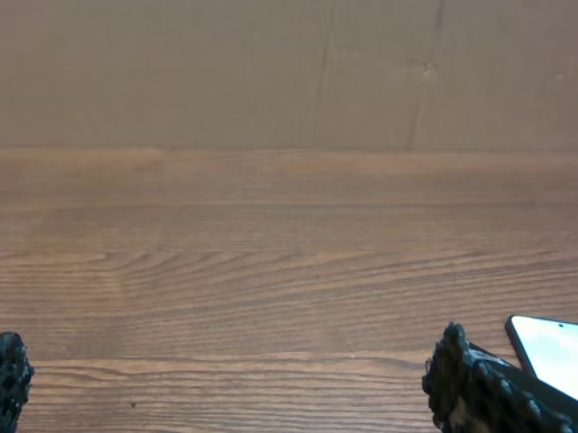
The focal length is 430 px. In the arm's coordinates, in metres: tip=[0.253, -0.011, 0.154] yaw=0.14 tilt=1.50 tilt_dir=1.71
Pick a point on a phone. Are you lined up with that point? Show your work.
Phone: at (573, 355)
Where the gripper would land if lowered vertically: below the image
Gap right in the image ≈ 0.251 m
Gap up in the image ≈ 0.142 m
Image right, in the arm's axes = (cos(yaw), sin(yaw)) = (cos(0.14), sin(0.14)) = (0.990, 0.140)
Image up, in the arm's axes = (-sin(yaw), cos(yaw)) = (-0.140, 0.990)
Move = gap right × image right + gap up × image up = 0.251 × (0.990, 0.140) + 0.142 × (-0.140, 0.990) = (0.229, 0.176) m
Goal = tip + move = (0.253, -0.011) + (0.229, 0.176) = (0.482, 0.165) m
Length of the move = √(0.229² + 0.176²) = 0.289 m
Lined up (within 0.02 m)? 0.289 ≥ 0.02, so no
